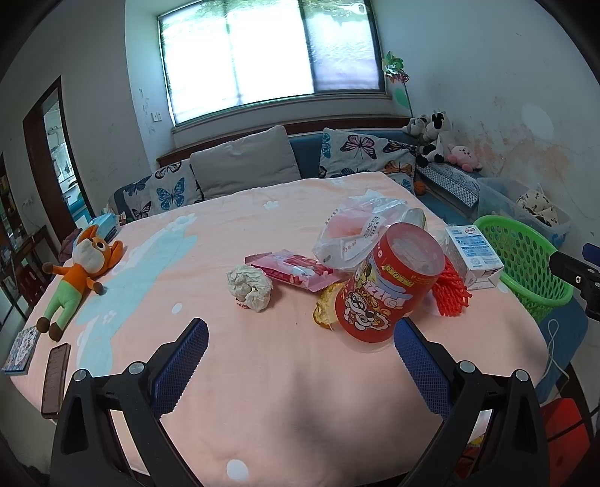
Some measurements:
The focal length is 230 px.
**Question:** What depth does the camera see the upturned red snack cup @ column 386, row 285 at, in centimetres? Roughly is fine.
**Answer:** 16 centimetres

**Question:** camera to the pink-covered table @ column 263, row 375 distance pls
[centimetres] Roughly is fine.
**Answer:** 21 centimetres

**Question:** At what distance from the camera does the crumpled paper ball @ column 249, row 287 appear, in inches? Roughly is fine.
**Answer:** 11 inches

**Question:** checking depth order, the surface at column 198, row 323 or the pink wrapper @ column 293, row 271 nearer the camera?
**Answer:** the surface at column 198, row 323

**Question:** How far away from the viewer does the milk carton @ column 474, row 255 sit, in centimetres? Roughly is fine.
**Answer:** 25 centimetres

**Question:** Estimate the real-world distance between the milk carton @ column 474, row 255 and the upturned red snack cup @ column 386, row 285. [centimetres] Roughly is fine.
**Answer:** 20 centimetres

